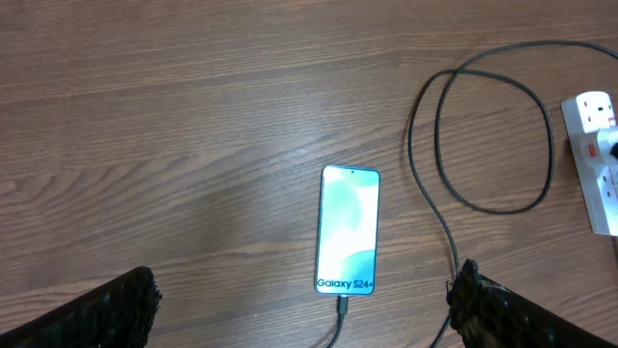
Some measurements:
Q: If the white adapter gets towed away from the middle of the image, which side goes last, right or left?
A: left
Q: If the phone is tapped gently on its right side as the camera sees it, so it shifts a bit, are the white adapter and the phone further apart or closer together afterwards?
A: further apart
